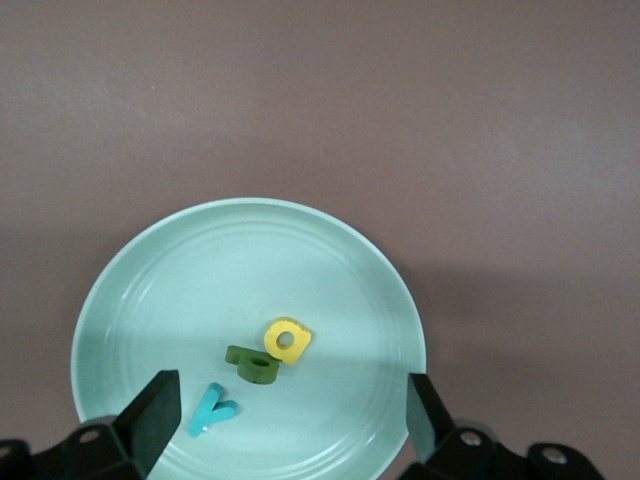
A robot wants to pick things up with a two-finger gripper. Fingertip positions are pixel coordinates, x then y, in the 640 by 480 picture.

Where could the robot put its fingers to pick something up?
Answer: [[250, 317], [283, 404]]

